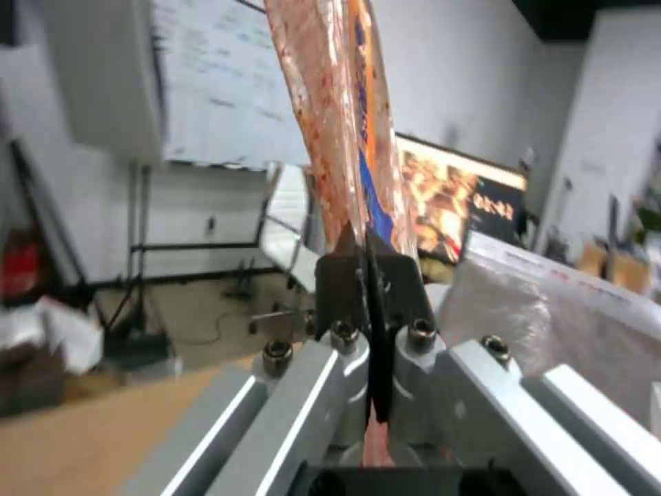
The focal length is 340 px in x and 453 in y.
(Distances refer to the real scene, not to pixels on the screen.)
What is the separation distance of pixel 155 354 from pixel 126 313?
319 millimetres

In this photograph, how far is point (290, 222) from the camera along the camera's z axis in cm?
274.6

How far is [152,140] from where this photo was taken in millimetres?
1427

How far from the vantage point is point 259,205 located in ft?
11.025

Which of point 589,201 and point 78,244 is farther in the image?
point 589,201

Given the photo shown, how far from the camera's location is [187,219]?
114.27 inches

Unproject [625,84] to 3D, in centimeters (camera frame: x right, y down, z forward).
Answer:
(424.3, -177.1, 475.9)

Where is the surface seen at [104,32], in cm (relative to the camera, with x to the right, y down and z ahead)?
(-83.9, -60.3, 123.0)

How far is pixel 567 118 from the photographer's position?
5307mm

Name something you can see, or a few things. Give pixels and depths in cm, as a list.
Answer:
- tray (343, 125): 14.0 cm

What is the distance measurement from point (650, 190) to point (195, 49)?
220.13 inches

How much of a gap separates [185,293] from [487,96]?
5.262 meters

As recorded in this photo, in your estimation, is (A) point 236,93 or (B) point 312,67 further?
(A) point 236,93

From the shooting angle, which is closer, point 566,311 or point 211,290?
point 566,311

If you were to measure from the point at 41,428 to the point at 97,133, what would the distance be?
128.1cm

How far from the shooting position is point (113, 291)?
2.578 m

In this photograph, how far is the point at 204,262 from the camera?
10.101 feet

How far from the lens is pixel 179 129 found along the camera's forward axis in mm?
2495
